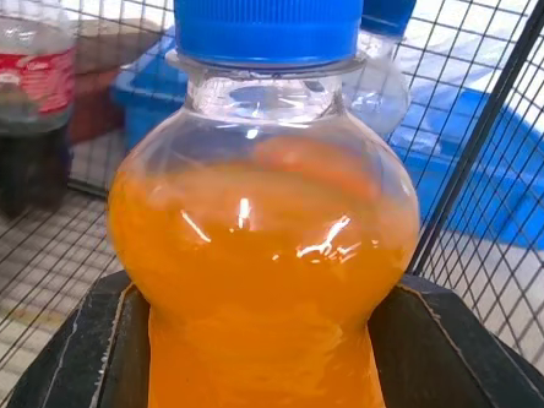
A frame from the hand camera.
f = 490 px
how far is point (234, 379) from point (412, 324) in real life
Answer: Roughly 3.2 cm.
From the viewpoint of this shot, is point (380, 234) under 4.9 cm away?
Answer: No.
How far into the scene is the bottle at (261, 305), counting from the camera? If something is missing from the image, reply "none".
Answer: Roughly 7.4 cm.
